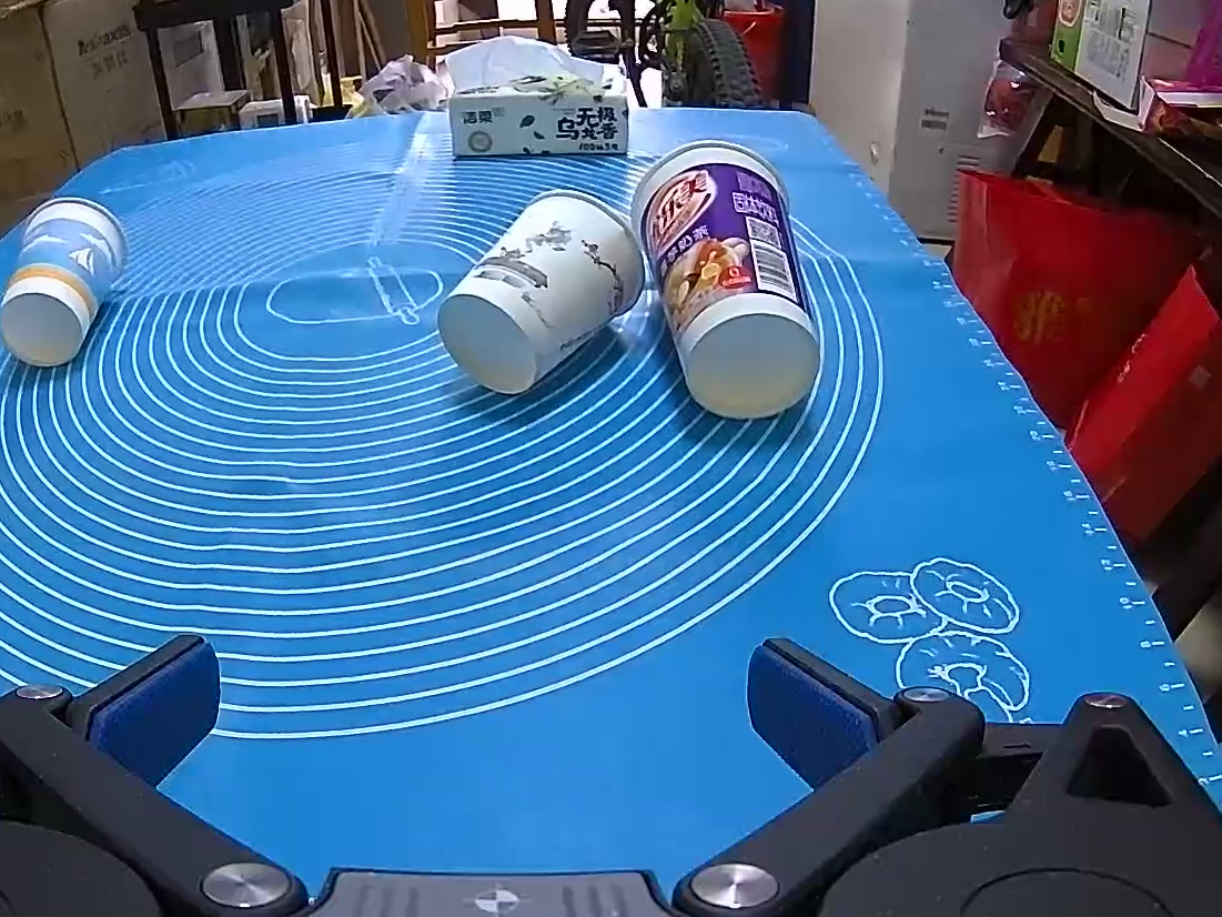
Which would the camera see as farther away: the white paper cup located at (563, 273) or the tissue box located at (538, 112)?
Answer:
The tissue box
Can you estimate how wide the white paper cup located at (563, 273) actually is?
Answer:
53 millimeters
